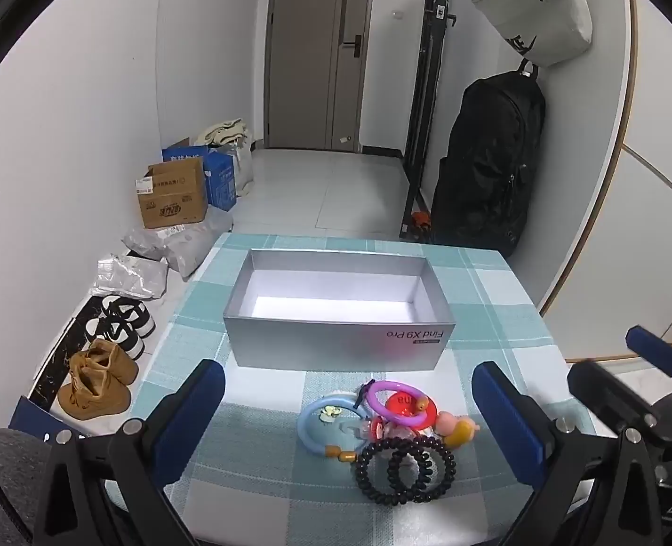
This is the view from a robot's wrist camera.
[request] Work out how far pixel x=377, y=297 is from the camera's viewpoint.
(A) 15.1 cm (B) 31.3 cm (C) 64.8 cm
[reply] (B)
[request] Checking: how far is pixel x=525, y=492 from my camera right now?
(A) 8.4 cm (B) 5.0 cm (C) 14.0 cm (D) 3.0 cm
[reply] (C)
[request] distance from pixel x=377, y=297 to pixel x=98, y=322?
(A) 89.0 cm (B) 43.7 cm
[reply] (A)
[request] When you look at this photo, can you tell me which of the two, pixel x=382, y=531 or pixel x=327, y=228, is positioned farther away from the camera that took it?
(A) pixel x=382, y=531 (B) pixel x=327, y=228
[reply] (B)
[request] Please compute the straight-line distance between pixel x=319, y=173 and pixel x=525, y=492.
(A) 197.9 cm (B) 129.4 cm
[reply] (A)
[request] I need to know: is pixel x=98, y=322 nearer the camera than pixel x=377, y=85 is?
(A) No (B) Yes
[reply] (B)
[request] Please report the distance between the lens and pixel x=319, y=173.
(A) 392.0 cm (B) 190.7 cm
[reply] (B)
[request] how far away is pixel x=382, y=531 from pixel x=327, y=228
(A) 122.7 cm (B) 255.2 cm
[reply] (A)
